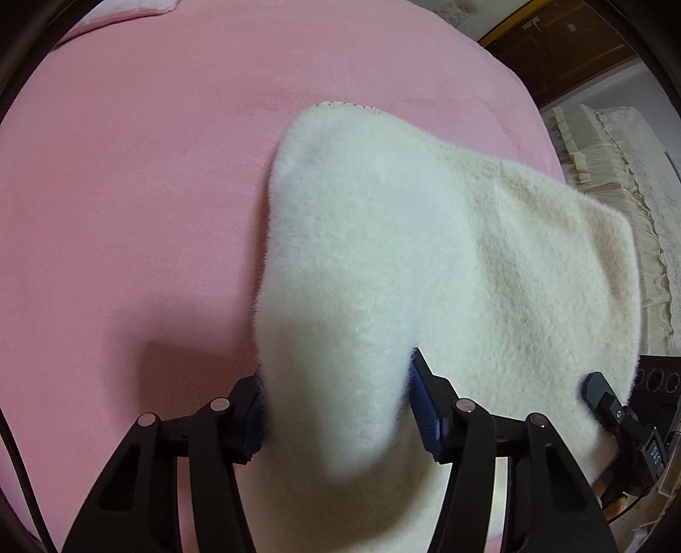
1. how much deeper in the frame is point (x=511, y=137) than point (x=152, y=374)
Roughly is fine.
0.28 m
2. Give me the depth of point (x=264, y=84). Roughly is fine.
0.21 m
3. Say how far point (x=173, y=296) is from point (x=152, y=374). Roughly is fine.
0.06 m
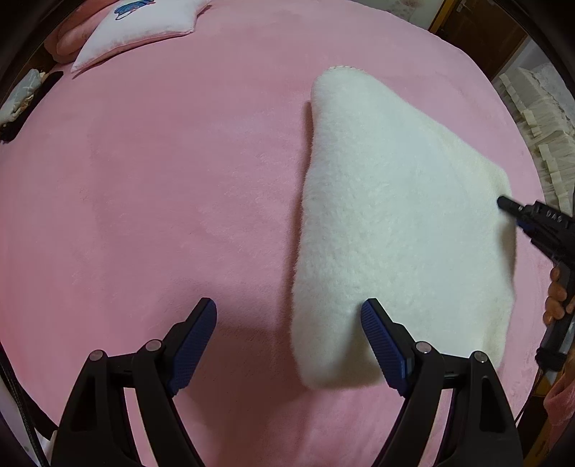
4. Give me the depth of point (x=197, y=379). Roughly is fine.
0.15 m
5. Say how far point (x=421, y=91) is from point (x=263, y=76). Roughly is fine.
0.30 m
